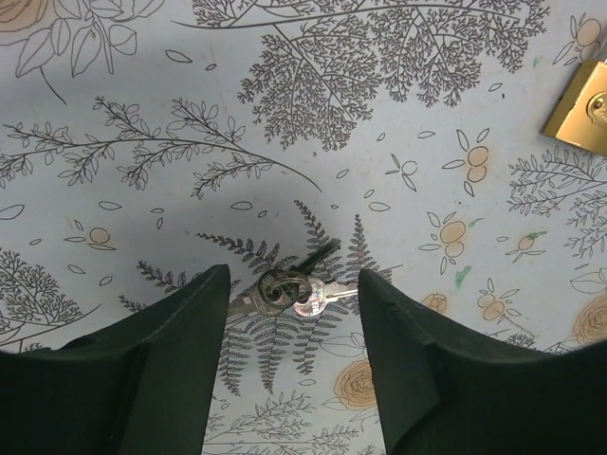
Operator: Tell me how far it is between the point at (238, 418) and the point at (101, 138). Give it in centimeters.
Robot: 16.1 cm
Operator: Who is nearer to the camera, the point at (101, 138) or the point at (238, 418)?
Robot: The point at (101, 138)
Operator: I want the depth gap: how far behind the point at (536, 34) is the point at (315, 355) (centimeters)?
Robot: 5.3 cm
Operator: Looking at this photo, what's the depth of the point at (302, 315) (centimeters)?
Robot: 18.1 cm
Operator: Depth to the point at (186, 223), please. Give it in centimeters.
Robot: 15.3 cm
